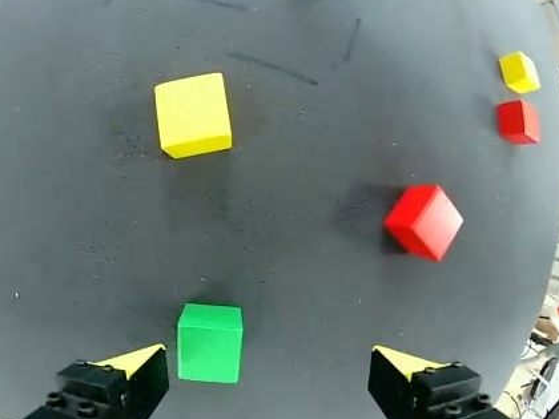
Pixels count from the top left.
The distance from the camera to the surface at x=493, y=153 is 17.8 cm.
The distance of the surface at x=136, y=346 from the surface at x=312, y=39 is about 21.0 cm.
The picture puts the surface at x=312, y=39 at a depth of 14.8 cm.
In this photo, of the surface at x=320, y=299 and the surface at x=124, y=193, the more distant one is the surface at x=320, y=299.
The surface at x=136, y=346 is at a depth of 13.2 cm.
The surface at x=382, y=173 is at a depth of 15.7 cm.
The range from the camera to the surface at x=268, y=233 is 14.5 cm.
